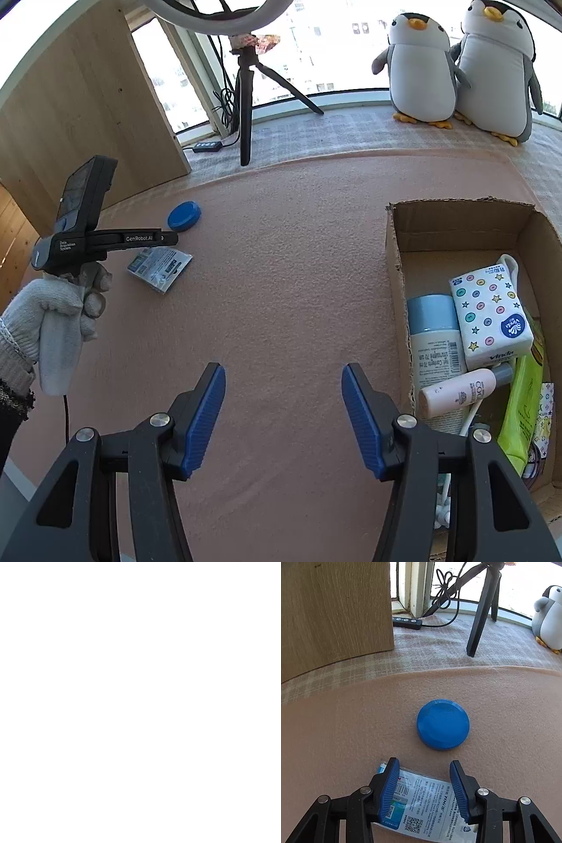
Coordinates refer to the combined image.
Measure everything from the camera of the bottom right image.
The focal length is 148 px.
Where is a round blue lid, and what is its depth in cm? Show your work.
Position in the image: (443, 728)
Edge pixels: (416, 724), (469, 724)
Size in the image = 469 - 416 = 53 px
Actual size: about 5.1 cm
Distance from the camera = focal length * actual size / size in the image = 148 * 5.1 / 53 = 14.2 cm
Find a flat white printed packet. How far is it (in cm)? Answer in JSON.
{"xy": [424, 802], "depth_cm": 11.1}
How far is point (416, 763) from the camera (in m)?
0.131
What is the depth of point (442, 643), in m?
0.203
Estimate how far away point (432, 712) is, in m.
0.138
